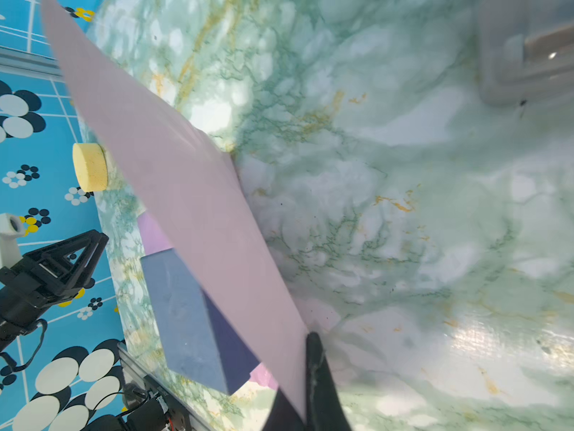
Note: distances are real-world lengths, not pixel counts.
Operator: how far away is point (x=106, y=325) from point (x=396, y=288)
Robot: About 86.4 cm.
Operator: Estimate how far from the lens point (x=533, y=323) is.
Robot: It's roughly 12.8 cm from the lens.
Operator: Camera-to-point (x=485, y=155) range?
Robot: Around 12.9 cm.
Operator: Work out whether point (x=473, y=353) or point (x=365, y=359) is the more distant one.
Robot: Point (x=365, y=359), I'd say.
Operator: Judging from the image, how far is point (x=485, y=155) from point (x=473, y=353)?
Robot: approx 11.9 cm
